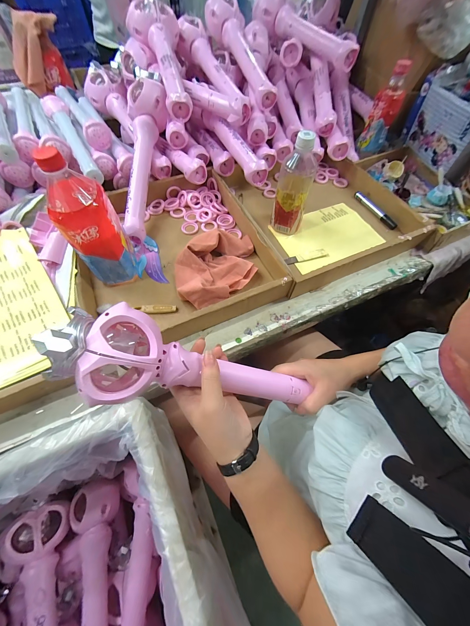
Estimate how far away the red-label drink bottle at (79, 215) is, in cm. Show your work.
Edge pixels: (44, 146), (120, 283)
Real size across the view ≈ 25.3 cm
Size in pixels = √((120 - 44)² + (283 - 146)²) = 157 px
Focal length ≈ 230 px
Distance from the camera = focal length · real size / size in pixels = 230 · 25.3 / 157 = 37.1 cm
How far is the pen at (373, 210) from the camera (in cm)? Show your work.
Edge pixels: (355, 192), (396, 228)
Real size across the view ≈ 13.2 cm
Size in pixels = √((396 - 355)² + (228 - 192)²) = 55 px
Distance from the camera = focal length · real size / size in pixels = 230 · 13.2 / 55 = 55.2 cm
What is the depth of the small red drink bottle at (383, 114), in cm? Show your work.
Edge pixels: (406, 58), (363, 157)
Real size across the view ≈ 26.0 cm
Size in pixels = √((406 - 363)² + (157 - 58)²) = 108 px
Distance from the camera = focal length · real size / size in pixels = 230 · 26.0 / 108 = 55.4 cm
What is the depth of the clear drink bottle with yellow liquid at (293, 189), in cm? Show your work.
Edge pixels: (310, 130), (279, 233)
Real size across the view ≈ 21.2 cm
Size in pixels = √((310 - 279)² + (233 - 130)²) = 108 px
Distance from the camera = focal length · real size / size in pixels = 230 · 21.2 / 108 = 45.1 cm
